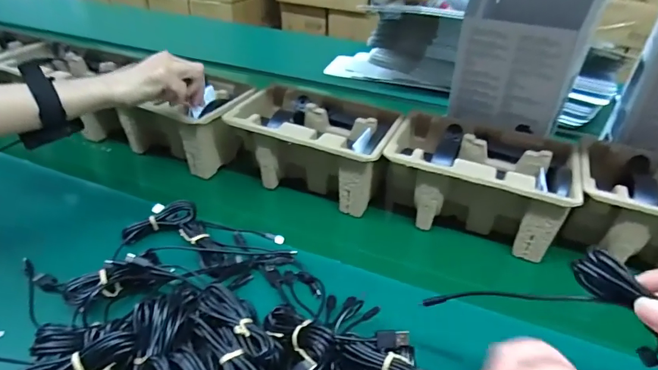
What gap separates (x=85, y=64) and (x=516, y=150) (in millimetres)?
739

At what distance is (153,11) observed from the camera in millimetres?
2164

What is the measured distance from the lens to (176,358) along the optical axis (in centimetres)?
33.2

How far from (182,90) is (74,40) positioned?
0.97 metres

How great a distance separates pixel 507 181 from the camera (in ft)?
1.59

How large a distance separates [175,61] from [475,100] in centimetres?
43.2

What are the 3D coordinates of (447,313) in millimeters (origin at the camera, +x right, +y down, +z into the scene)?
(127, 137, 453)

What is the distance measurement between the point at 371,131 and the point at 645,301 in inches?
15.21

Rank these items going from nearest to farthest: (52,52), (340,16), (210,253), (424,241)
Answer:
1. (210,253)
2. (424,241)
3. (52,52)
4. (340,16)

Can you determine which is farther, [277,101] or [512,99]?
[277,101]

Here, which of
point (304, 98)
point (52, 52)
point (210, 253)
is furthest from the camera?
point (52, 52)

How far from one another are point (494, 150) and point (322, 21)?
5.905 ft

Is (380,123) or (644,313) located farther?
(380,123)

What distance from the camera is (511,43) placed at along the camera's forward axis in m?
0.58

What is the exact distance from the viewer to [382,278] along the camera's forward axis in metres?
0.49

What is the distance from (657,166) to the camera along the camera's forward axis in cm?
52.6

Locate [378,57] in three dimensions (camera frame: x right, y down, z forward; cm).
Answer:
(12.1, -31.6, 104.9)

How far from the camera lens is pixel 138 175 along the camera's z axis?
2.344ft

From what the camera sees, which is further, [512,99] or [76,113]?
[512,99]

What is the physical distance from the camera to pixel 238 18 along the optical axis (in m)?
2.07

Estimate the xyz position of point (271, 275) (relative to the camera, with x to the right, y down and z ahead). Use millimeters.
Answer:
(-65, 102, 478)

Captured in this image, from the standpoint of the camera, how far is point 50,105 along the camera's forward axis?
48.1cm

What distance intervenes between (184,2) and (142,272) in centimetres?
199.3
